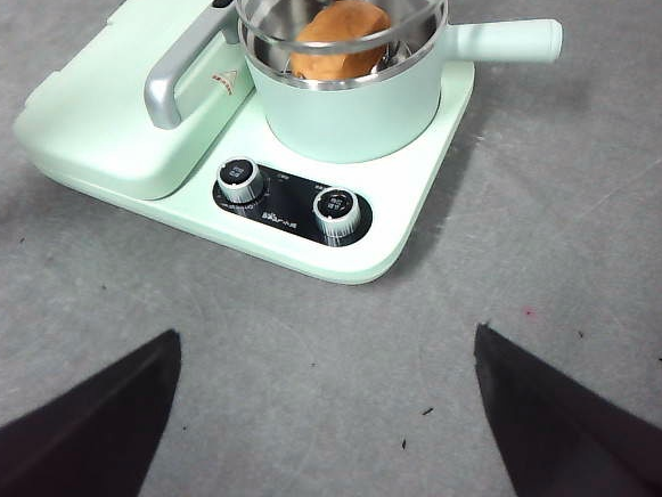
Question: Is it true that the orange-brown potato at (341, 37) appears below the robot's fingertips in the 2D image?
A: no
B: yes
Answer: A: no

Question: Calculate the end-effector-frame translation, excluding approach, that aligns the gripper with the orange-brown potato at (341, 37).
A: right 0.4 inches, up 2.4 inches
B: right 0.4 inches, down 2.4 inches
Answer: A: right 0.4 inches, up 2.4 inches

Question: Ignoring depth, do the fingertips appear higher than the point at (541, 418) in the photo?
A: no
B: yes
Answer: B: yes

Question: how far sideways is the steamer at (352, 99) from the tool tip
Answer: Right 0.7 inches.

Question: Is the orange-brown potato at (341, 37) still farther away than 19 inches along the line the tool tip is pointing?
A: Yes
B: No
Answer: B: No

